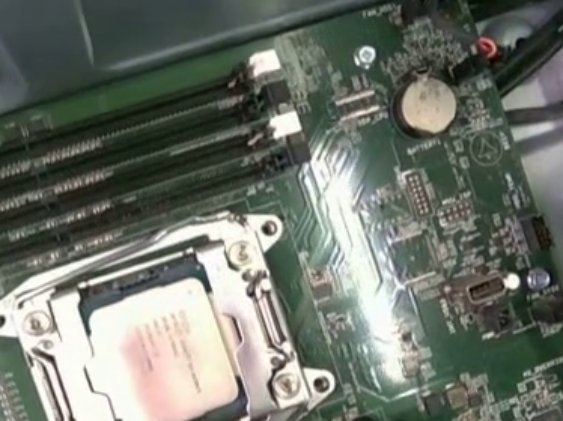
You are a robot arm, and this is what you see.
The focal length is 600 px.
Input: The green motherboard at (441, 245) is it farther from camera than the metal-framed socket at (39, 337)? Write 1 for yes and 0 for no.
Output: 1
Input: The surface at (526, 164) is it farther from camera than the surface at (18, 349)? Write 1 for yes and 0 for no.
Output: 1
Input: The surface at (560, 229) is it farther from camera than the surface at (208, 26)? Write 1 for yes and 0 for no.
Output: 1
Input: How far into the scene is the surface at (225, 248), counting from the camera? Give it in centimetres.
Output: About 19 cm
Input: Guess how far the surface at (41, 242) is from the lens. Give it in centimetres.
Output: About 19 cm
Input: Where along the depth axis is the surface at (151, 36), counting from the camera? Give it in centimetres.
Output: About 18 cm
